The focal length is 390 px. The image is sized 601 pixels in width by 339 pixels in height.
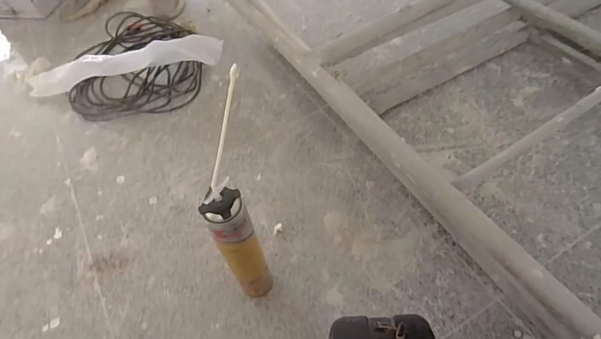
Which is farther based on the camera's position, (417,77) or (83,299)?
(417,77)

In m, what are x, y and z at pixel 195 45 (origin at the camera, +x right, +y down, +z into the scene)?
(-0.305, -0.360, 1.145)

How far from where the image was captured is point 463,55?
1.12 metres

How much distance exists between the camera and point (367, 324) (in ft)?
1.72

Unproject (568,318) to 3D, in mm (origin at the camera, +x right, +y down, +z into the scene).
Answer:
(382, 212, 562)

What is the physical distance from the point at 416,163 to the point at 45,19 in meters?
1.51

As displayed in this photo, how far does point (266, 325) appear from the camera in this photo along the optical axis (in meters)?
0.75

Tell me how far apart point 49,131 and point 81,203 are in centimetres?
31.1

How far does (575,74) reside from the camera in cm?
108.0

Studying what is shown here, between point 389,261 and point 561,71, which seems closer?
point 389,261

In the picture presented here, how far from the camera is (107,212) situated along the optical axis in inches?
37.02

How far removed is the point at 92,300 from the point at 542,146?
1069 mm

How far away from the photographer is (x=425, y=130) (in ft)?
3.33

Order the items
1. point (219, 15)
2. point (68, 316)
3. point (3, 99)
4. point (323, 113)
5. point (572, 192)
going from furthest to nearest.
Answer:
point (219, 15), point (3, 99), point (323, 113), point (572, 192), point (68, 316)

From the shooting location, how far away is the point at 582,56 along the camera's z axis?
43.37 inches

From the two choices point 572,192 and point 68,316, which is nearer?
point 68,316

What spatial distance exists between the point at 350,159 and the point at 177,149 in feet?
1.51

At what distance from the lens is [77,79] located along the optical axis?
1.19 m

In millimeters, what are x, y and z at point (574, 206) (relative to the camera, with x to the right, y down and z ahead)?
(589, 80, 846)

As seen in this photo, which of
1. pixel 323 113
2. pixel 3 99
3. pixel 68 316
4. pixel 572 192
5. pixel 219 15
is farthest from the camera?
pixel 219 15

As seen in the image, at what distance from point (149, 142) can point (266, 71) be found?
16.01 inches

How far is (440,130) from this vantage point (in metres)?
1.00

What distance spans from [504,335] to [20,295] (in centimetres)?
96.5
